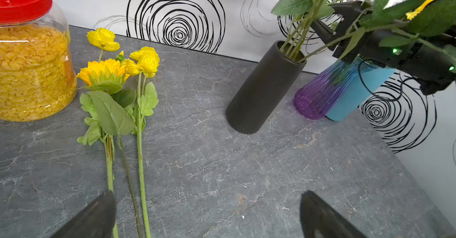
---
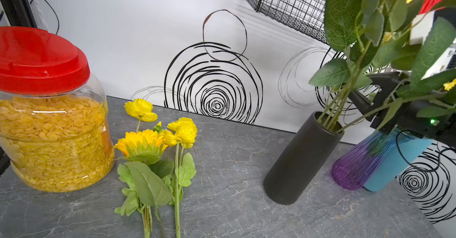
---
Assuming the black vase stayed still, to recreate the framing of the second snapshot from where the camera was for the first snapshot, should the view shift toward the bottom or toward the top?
toward the top

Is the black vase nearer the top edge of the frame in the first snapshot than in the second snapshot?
yes

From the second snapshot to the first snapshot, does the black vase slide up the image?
yes

